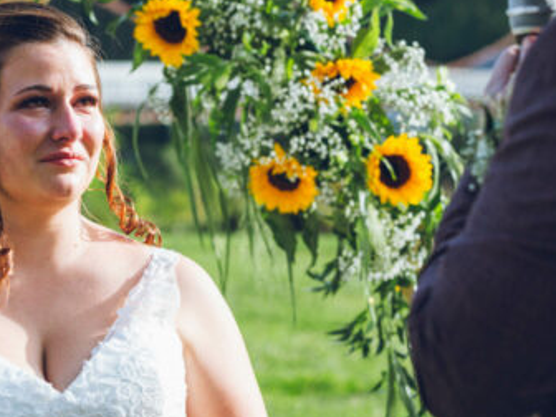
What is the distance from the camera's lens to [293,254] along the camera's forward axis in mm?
2767

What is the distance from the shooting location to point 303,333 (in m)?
9.24

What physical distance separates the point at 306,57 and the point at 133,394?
3.20 feet

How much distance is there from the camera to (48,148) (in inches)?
83.5

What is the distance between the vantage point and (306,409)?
682 centimetres

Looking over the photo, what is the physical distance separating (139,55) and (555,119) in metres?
1.56

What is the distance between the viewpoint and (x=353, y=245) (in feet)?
9.20

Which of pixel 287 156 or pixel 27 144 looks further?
pixel 287 156

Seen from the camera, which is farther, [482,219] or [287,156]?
[287,156]

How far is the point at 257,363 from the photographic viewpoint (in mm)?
8078

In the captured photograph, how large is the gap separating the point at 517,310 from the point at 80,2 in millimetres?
1769

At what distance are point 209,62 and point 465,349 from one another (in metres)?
1.45

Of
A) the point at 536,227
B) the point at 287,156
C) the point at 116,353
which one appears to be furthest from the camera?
the point at 287,156

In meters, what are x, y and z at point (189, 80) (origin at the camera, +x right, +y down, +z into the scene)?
(-0.18, -0.26, 2.72)

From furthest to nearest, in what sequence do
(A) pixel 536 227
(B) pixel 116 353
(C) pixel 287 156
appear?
1. (C) pixel 287 156
2. (B) pixel 116 353
3. (A) pixel 536 227

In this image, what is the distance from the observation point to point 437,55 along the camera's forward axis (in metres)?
35.1

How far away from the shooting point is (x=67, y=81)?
217cm

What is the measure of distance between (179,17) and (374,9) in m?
0.40

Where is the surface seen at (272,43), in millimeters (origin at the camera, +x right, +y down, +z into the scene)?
(-12, -344, 2800)

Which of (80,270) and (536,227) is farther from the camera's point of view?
(80,270)

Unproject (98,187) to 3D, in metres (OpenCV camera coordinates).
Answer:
(-0.36, -0.04, 2.70)

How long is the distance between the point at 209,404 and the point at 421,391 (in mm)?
776

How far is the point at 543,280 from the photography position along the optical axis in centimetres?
130
